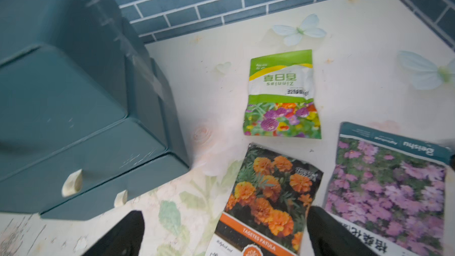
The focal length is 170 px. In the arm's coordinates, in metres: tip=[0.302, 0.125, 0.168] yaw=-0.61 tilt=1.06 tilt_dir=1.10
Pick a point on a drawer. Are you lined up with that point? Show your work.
Drawer: pixel (165, 168)
Where the gripper would land if lowered vertically: (249, 228)
Offset right in the picture ≈ -0.109 m
Offset up in the picture ≈ 0.065 m
Picture right, in the arm's axes = (cos(yaw), sin(yaw)) = (cos(-0.61), sin(-0.61)) = (0.820, -0.573)
Picture up, in the arm's axes = (-sin(yaw), cos(yaw)) = (0.573, 0.820)
Move = offset right · picture right + offset up · picture up = -0.109 · (0.820, -0.573) + 0.065 · (0.573, 0.820) = (-0.052, 0.116) m
Goal = tip + move = (0.302, 0.125) + (-0.052, 0.116) = (0.250, 0.241) m
Length of the move = √((-0.052)² + 0.116²) = 0.127 m
Lined up (within 0.02 m)? 0.127 ≥ 0.02, so no
